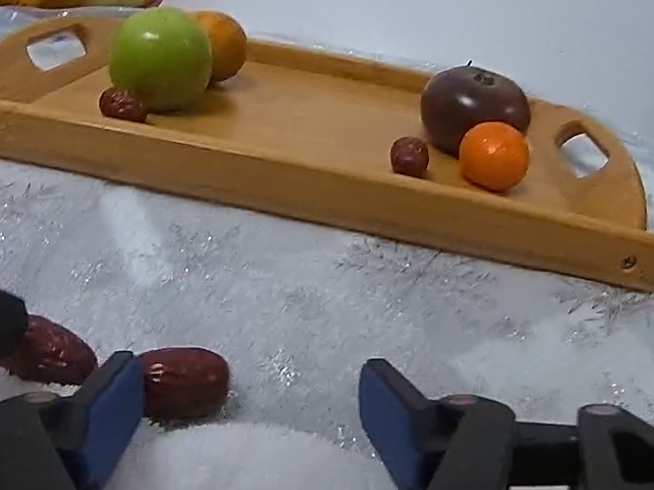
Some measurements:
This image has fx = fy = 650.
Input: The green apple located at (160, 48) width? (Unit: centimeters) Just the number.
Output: 5.5
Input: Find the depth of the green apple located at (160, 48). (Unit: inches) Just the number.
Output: 13.0
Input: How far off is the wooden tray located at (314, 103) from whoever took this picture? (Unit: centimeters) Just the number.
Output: 41.7
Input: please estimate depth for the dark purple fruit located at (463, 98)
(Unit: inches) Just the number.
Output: 13.4
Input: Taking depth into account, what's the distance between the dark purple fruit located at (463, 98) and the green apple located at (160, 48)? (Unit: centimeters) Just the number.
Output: 16.7
